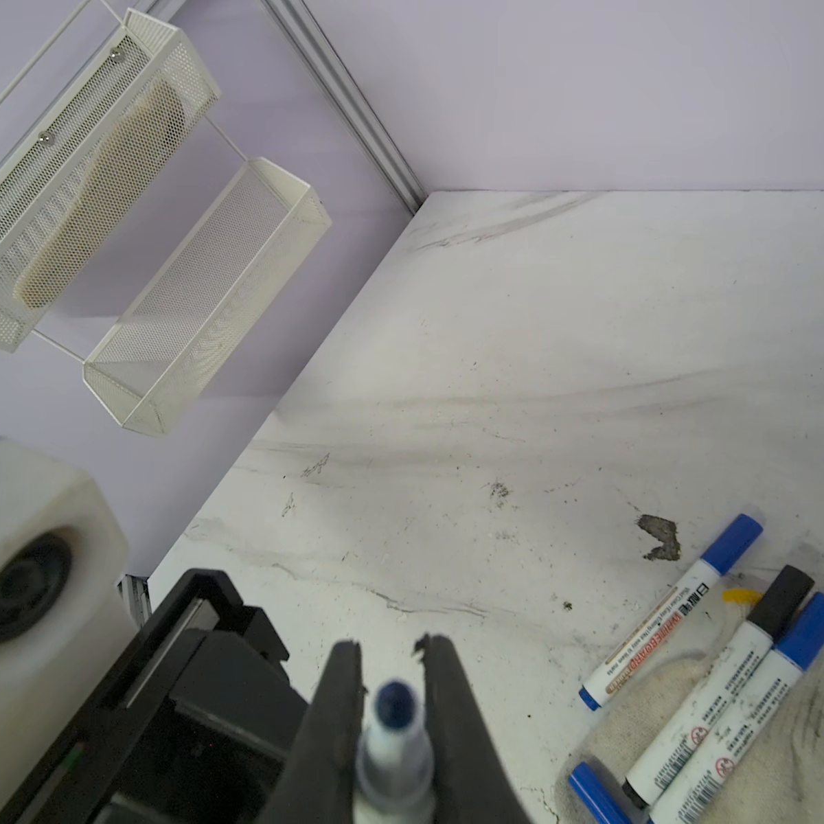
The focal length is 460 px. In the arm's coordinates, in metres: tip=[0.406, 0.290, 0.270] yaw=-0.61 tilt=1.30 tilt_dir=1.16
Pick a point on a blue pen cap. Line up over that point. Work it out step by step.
Blue pen cap: pixel (586, 785)
Where the gripper would land: (649, 782)
Gap right in the image ≈ -0.033 m
Gap up in the image ≈ 0.002 m
Image right, in the arm's axes = (cos(yaw), sin(yaw)) = (cos(-0.61), sin(-0.61)) = (0.820, -0.573)
Image up, in the arm's axes = (-sin(yaw), cos(yaw)) = (0.573, 0.820)
Move = gap right × image right + gap up × image up = -0.033 × (0.820, -0.573) + 0.002 × (0.573, 0.820) = (-0.026, 0.021) m
Target = tip + move = (0.406, 0.290) + (-0.026, 0.021) = (0.380, 0.311) m
Distance to move = √((-0.026)² + 0.021²) = 0.033 m
Lined up before moving (within 0.02 m)? 0.033 ≥ 0.02, so no
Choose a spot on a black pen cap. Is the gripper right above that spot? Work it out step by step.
Black pen cap: pixel (774, 610)
Where the gripper would land: (649, 782)
Gap right in the image ≈ 0.083 m
Gap up in the image ≈ 0.058 m
Image right, in the arm's axes = (cos(yaw), sin(yaw)) = (cos(-0.61), sin(-0.61)) = (0.820, -0.573)
Image up, in the arm's axes = (-sin(yaw), cos(yaw)) = (0.573, 0.820)
Move = gap right × image right + gap up × image up = 0.083 × (0.820, -0.573) + 0.058 × (0.573, 0.820) = (0.101, 0.000) m
Target = tip + move = (0.406, 0.290) + (0.101, 0.000) = (0.507, 0.290) m
Distance to move = √(0.101² + 0.000²) = 0.101 m
Lined up (within 0.02 m)? 0.101 ≥ 0.02, so no
